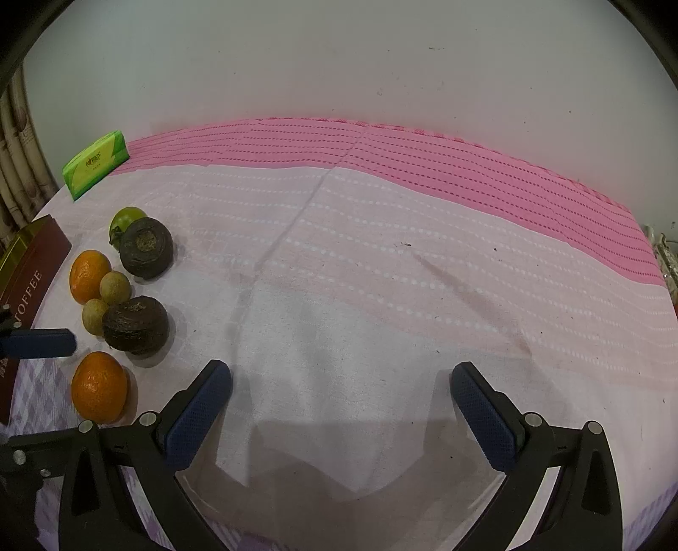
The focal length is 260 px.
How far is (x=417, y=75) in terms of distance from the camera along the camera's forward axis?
0.232 meters

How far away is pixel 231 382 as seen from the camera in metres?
0.109

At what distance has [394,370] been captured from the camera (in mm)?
115

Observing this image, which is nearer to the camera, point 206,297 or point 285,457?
point 285,457

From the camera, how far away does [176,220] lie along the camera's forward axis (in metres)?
0.184

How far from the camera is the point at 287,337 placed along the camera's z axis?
12.4 centimetres

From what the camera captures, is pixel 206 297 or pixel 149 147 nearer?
pixel 206 297

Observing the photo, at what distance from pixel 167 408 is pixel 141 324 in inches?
2.25

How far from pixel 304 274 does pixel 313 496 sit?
114 millimetres

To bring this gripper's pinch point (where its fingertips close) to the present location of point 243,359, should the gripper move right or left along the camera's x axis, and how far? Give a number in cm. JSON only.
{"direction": "left", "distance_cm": 4.8}

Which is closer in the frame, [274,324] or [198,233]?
[274,324]

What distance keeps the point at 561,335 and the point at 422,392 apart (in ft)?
0.353

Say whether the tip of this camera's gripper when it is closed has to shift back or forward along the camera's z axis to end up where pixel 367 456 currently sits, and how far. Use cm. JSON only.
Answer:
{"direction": "back", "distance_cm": 3.7}

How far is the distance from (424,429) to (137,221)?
0.212 m

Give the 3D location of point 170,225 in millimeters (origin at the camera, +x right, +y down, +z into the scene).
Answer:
(-141, -52, 180)

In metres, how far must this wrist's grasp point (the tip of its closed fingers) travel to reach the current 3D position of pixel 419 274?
0.066

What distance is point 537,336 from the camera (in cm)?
12.3

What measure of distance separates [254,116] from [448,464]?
45.1cm

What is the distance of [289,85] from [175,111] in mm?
242

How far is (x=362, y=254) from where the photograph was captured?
15.6cm

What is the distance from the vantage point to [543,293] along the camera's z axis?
0.141 m

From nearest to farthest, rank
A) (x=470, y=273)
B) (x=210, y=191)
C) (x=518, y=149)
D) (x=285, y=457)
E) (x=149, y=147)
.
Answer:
(x=285, y=457) < (x=470, y=273) < (x=210, y=191) < (x=518, y=149) < (x=149, y=147)

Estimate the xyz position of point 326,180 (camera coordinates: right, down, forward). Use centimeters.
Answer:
(-1.2, -8.9, 20.4)

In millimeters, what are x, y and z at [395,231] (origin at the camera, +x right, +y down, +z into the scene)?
(37, -38, 170)

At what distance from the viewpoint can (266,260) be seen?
15.4 centimetres

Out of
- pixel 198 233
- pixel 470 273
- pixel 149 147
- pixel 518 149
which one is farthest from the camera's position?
pixel 149 147

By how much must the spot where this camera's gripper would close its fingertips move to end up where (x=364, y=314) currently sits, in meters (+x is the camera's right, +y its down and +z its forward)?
(0.011, -0.023, 0.003)
